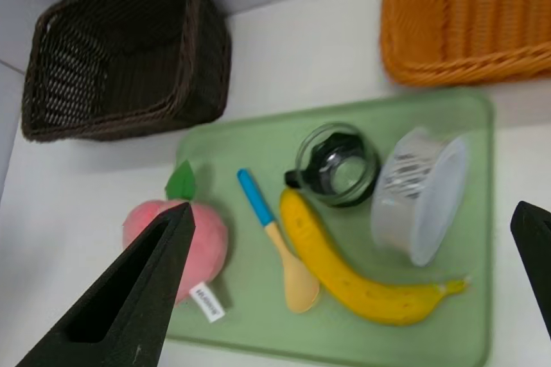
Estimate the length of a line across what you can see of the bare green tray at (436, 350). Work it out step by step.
True size ≈ 27.1 cm
Edge pixels: (328, 363), (335, 107)
Size in pixels = √((335 − 328)² + (363 − 107)²) = 256 px
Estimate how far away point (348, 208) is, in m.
0.43
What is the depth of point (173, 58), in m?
0.58
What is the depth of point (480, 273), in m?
0.36
